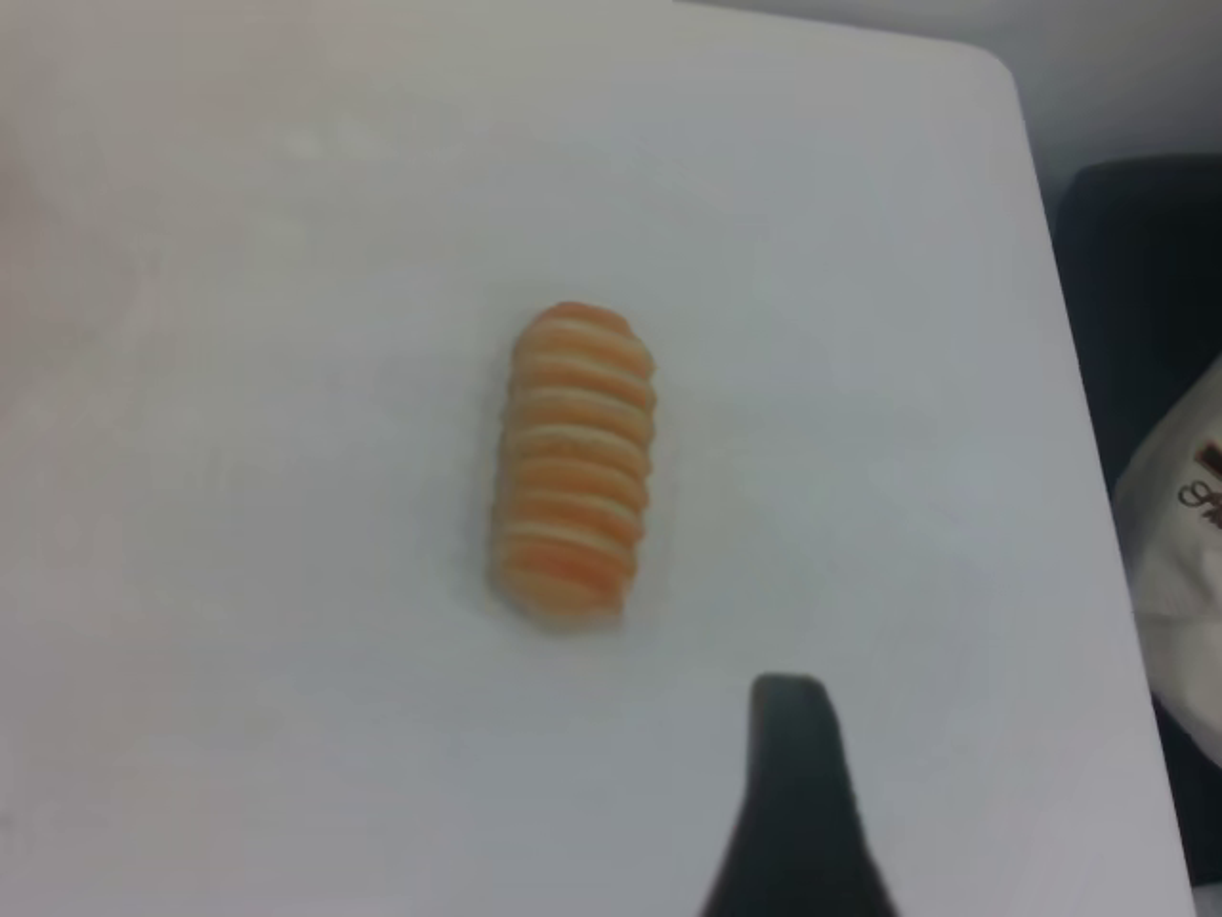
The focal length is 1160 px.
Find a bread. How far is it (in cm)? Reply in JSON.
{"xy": [579, 415], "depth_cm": 46.7}
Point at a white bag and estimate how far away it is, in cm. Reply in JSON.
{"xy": [1169, 491], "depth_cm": 65.0}
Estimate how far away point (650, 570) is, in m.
0.483
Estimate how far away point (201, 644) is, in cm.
43.9
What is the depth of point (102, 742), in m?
0.416
